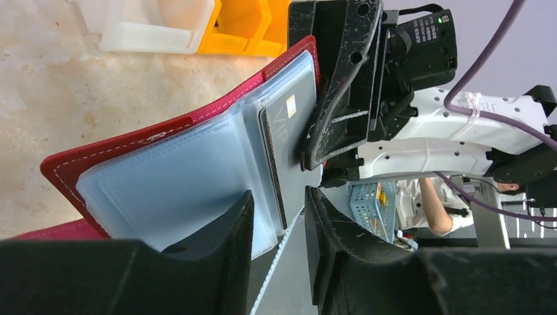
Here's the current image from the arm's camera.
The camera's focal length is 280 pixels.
The camera sees the spot at [330, 94] at a depth of 17.9 centimeters.
In this image, the depth of the spot at [504, 242] is roughly 85.8 centimeters.
Going straight from the spot at [330, 94] to the spot at [502, 148] covers 33.8 centimeters.
The spot at [31, 84] appears at a camera distance of 23.0 centimeters.
The distance between the camera and the spot at [502, 148] comes out to 38.2 centimeters.
